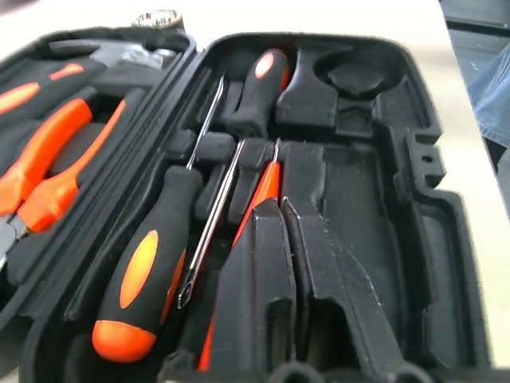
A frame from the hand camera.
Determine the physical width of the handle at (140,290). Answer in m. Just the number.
0.024
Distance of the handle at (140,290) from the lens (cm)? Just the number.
11.1
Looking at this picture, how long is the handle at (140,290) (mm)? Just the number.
84
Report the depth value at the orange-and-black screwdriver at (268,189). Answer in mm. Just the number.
140
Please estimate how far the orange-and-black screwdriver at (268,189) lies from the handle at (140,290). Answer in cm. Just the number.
6.6
